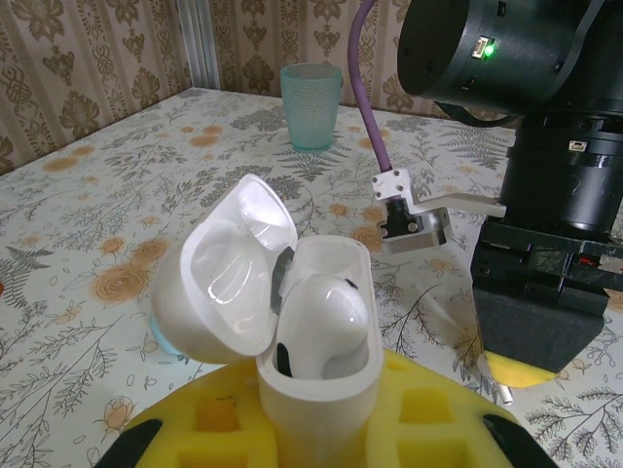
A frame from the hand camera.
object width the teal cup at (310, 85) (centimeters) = 7
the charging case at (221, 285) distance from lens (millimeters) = 65
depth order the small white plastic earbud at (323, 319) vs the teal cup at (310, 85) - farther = teal cup
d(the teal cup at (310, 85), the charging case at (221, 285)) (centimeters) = 42
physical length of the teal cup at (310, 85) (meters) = 0.11
